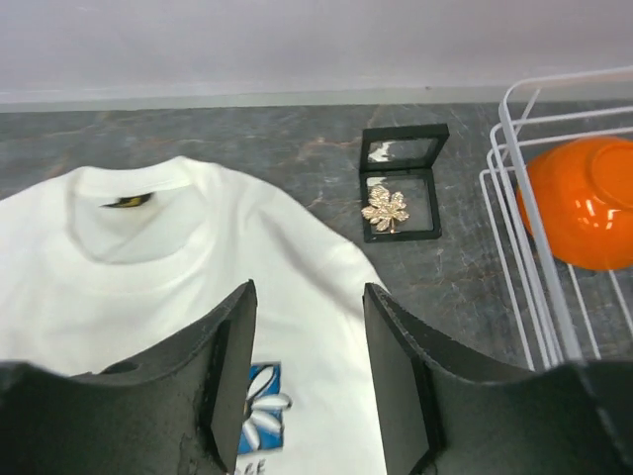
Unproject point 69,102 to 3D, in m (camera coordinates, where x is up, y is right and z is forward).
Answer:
(0.155, -0.279, 0.435)

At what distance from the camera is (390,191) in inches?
14.57

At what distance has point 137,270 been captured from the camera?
361 mm

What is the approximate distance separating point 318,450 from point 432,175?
261 millimetres

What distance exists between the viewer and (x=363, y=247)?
36.0 cm

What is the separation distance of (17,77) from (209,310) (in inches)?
13.41

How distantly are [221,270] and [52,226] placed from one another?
184mm

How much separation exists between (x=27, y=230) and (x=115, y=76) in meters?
0.184

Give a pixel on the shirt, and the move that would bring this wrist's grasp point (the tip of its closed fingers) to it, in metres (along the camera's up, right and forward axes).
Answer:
(148, 287), offset (-0.025, -0.152, 0.208)

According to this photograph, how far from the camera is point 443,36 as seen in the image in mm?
361

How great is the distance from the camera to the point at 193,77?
0.416 metres

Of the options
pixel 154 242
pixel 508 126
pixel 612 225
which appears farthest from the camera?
pixel 154 242

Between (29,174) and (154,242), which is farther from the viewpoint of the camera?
(29,174)

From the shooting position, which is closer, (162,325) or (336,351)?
(336,351)

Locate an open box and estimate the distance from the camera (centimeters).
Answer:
[404, 150], 33.5 centimeters

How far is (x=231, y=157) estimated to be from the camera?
1.306 feet

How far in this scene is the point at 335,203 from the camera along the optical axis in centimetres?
37.5

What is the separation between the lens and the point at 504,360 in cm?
32.2

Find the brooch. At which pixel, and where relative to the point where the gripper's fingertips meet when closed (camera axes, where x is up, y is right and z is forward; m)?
[386, 208], offset (0.049, 0.069, 0.213)

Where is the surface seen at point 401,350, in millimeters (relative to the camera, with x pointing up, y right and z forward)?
(-25, 19, 85)
